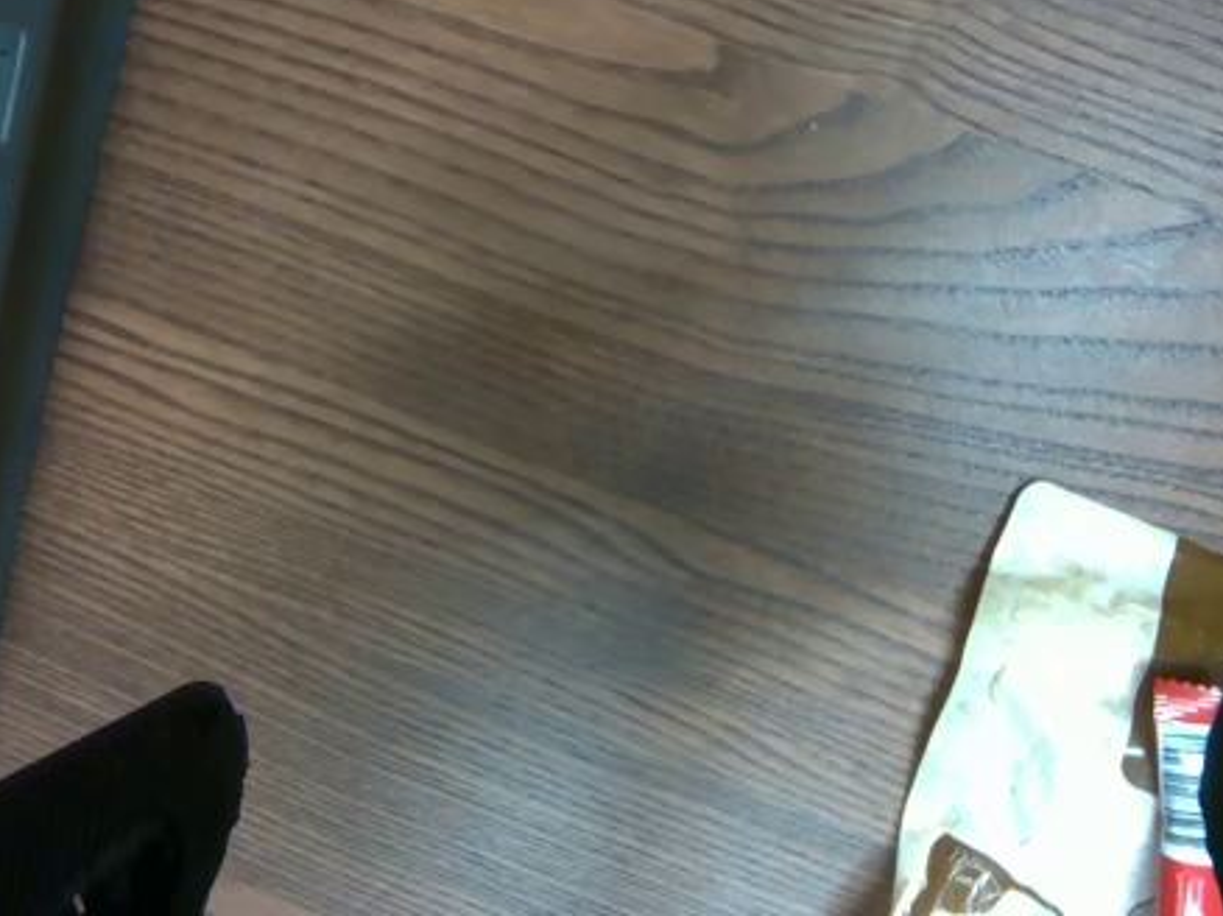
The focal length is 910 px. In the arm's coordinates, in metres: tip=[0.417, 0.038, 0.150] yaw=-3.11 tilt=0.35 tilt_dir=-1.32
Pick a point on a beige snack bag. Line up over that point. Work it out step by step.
Beige snack bag: pixel (1118, 607)
Going straight down, the gripper lands at: (753, 476)
Offset right in the picture ≈ 0.098 m
Offset up in the picture ≈ -0.033 m
Picture right, in the arm's axes = (cos(yaw), sin(yaw)) = (cos(-3.11), sin(-3.11)) = (-1.000, -0.032)
Picture up, in the arm's axes = (-sin(yaw), cos(yaw)) = (0.032, -1.000)
Move = offset right × picture right + offset up × picture up = 0.098 × (-1.000, -0.032) + (-0.033) × (0.032, -1.000) = (-0.099, 0.030) m
Goal = tip + move = (0.417, 0.038) + (-0.099, 0.030) = (0.318, 0.068) m
Distance to move = √((-0.099)² + 0.030²) = 0.103 m
Lined up to begin with (within 0.02 m)? 0.103 ≥ 0.02, so no
